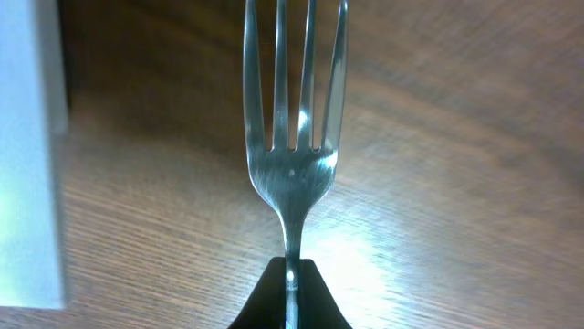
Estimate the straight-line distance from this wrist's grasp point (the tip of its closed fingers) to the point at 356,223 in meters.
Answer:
0.040

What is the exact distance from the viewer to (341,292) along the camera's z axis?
0.131m

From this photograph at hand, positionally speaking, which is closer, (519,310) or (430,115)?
(430,115)

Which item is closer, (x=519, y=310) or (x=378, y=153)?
(x=378, y=153)

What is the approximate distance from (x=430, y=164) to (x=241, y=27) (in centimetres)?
8.6

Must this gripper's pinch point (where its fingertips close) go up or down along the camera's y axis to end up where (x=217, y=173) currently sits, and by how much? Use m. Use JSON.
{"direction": "up", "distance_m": 0.031}

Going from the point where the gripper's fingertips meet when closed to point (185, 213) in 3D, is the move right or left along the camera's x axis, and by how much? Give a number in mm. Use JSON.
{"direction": "left", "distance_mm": 40}

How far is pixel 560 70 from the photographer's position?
10.8cm

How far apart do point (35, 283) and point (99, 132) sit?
0.057m

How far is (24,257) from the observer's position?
60mm

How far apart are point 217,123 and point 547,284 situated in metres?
0.165

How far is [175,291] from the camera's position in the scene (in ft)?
0.413

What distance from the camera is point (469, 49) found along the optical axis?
0.104 metres

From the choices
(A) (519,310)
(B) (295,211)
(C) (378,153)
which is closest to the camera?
(B) (295,211)

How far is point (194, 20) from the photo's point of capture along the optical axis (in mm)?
96

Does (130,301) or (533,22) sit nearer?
(533,22)

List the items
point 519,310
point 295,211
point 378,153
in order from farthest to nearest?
point 519,310, point 378,153, point 295,211

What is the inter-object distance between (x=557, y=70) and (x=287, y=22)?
101mm

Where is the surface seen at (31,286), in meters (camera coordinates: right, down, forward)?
(-0.055, 0.026, 0.063)

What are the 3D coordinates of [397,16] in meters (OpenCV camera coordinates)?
(0.037, -0.049, 0.099)

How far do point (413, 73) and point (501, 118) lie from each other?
40 millimetres

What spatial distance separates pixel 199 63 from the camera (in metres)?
0.100

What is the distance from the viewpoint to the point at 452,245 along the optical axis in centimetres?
12.7

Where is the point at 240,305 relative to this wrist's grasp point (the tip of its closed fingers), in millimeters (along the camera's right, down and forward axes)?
(-21, 28, 35)

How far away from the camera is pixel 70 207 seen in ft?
0.367

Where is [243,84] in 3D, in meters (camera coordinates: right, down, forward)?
(-0.016, -0.027, 0.101)
